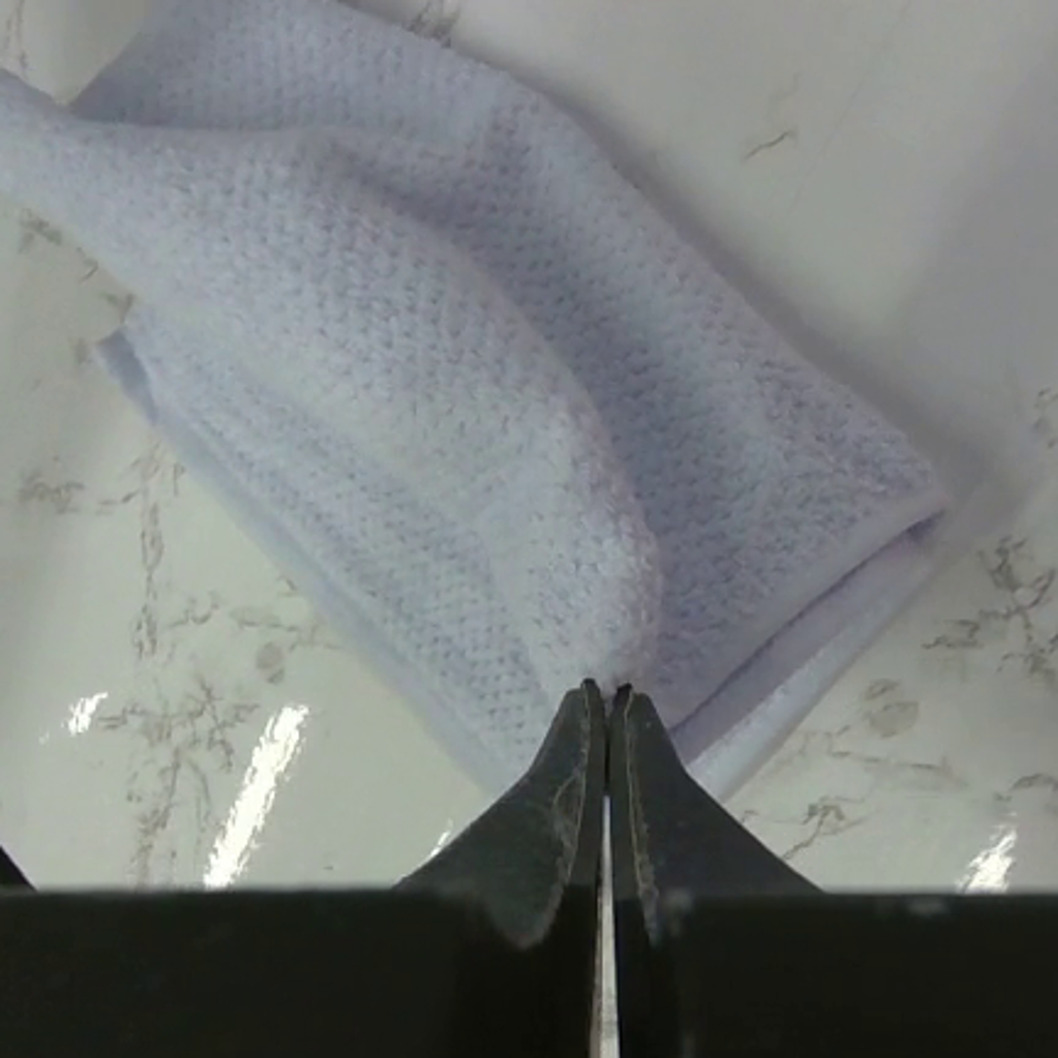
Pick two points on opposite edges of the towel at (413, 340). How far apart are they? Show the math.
True size ≈ 24.0 cm
Endpoints: (119, 59), (802, 712)
Size in pixels = √((802 − 119)² + (712 − 59)²) = 945 px
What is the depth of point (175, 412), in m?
0.302
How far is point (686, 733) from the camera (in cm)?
21.3
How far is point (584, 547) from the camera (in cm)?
16.2
